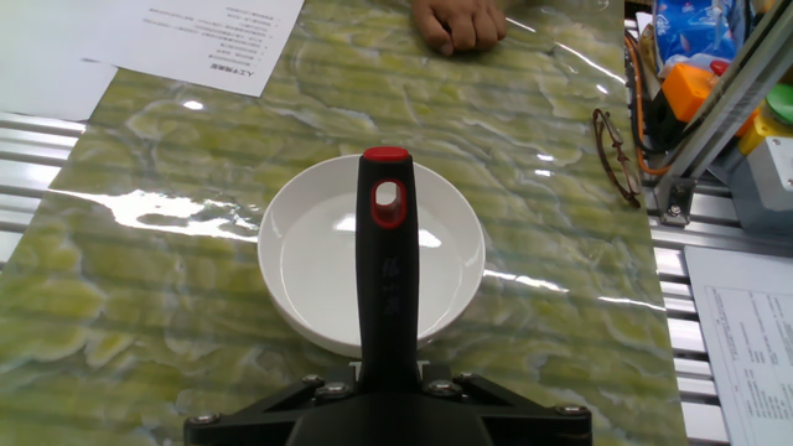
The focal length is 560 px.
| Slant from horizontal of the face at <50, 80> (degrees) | 0° |
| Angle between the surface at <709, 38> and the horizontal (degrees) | 29° |
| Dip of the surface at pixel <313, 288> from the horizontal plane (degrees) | 26° |
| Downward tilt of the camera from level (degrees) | 56° |
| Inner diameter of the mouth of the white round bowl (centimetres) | 17.4 cm |
